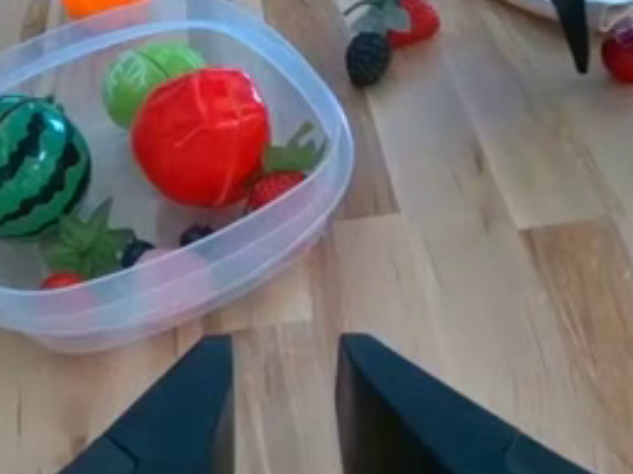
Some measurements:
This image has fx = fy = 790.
### Is the strawberry at (406, 15) at a shallower depth than the red ball at (201, 135)? Yes or no?
No

### How far off is the dark berry at (370, 54) from whoever took this picture?
39.0 centimeters

### How far is the striped melon at (15, 157) from where the picture was taken?
29.2 centimeters

